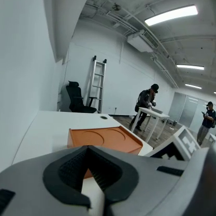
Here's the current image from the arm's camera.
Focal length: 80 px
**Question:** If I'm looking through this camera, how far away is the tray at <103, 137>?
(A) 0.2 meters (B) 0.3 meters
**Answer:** B

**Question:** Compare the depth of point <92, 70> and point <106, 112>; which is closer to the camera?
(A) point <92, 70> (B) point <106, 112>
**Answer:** A

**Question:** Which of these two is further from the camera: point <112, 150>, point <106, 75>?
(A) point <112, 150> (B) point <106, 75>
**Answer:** B

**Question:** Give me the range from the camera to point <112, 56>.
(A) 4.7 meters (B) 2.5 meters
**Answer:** B

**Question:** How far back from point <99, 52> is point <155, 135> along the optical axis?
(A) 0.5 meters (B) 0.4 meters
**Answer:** B

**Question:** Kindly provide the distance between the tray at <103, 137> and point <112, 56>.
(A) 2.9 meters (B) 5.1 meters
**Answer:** A

